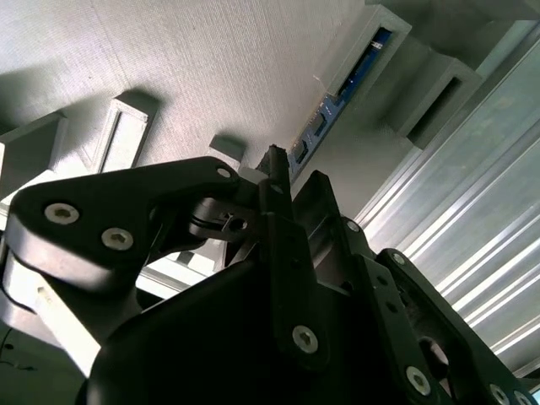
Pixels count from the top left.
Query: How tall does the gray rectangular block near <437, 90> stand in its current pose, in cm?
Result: 2.6
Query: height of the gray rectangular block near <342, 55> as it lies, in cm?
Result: 2.4
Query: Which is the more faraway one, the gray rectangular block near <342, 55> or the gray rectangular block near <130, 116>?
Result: gray rectangular block near <130, 116>
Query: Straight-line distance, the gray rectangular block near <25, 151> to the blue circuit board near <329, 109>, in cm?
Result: 13.6
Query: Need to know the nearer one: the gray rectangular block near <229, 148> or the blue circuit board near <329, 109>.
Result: blue circuit board
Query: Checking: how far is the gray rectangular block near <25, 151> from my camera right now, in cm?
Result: 14.8
